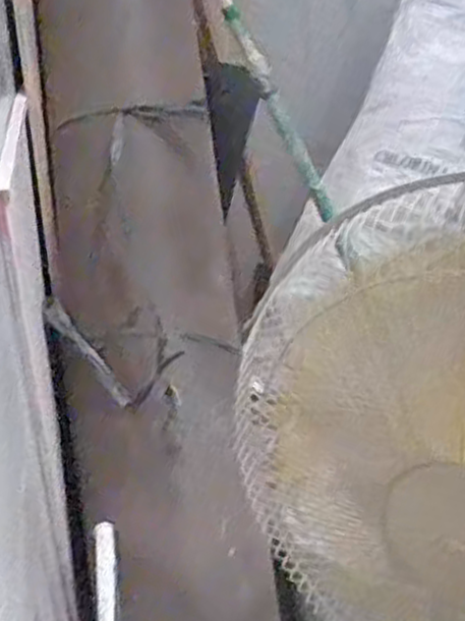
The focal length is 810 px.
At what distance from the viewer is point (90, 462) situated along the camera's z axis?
3.616ft

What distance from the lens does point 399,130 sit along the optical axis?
4.508ft

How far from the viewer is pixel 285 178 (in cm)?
147.7

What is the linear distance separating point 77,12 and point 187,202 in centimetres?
48.2

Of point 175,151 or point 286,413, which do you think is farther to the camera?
point 175,151

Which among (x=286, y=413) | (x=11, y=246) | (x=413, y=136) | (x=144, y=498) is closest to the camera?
(x=286, y=413)

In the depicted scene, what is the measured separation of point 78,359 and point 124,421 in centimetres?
11.4

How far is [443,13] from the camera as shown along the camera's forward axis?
1.36 metres

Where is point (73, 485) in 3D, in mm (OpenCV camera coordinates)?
(-226, 248, 1129)

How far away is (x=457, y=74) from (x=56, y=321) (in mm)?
771

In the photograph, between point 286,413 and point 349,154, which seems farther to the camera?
point 349,154

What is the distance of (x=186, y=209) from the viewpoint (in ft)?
3.91

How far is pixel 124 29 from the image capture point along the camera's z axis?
138.0 cm

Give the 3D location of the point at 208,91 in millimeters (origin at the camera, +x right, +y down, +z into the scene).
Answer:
(-41, -367, 1366)

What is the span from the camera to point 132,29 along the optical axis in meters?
1.37

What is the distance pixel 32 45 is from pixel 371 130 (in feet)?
1.87

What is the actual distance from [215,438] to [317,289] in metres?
0.56

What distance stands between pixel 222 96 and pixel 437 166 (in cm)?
37.4

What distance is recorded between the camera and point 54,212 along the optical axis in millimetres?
1236

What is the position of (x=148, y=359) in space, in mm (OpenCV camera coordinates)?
(-110, 64, 1043)

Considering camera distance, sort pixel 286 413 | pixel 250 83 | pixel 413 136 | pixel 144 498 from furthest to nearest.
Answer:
1. pixel 413 136
2. pixel 250 83
3. pixel 144 498
4. pixel 286 413

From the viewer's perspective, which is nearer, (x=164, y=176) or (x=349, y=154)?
(x=164, y=176)

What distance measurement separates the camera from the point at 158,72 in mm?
1423
